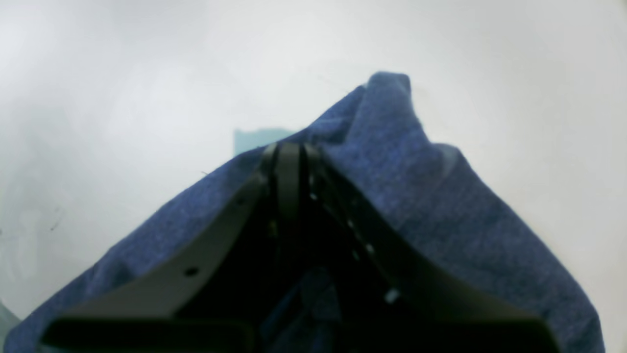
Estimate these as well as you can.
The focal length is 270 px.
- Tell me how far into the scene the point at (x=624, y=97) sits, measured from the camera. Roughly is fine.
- 9 cm.
